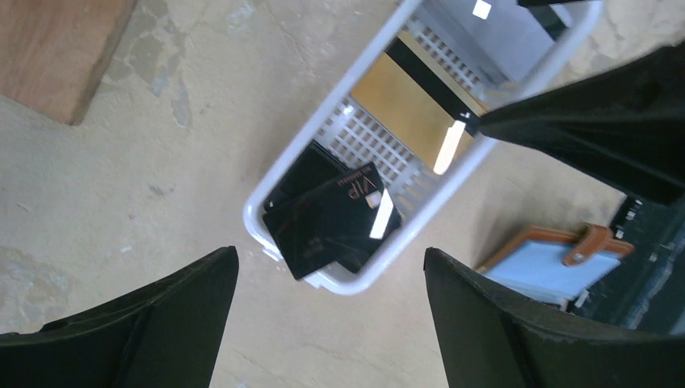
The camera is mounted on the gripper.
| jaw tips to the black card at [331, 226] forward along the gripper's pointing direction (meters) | 0.065 |
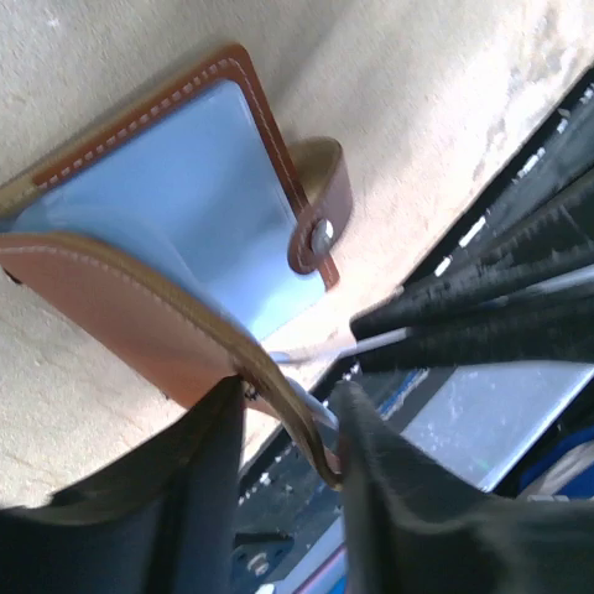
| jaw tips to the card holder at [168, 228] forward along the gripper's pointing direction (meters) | 0.029 |
